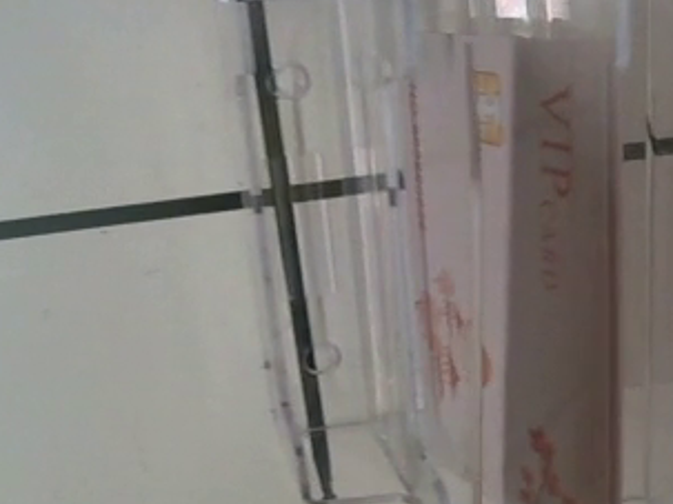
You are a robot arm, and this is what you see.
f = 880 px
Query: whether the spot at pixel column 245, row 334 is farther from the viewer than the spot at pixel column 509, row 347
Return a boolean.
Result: True
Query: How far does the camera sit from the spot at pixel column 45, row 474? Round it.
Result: Around 0.20 metres.
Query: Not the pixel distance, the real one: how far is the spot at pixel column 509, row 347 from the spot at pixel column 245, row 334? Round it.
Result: Just about 0.10 metres.
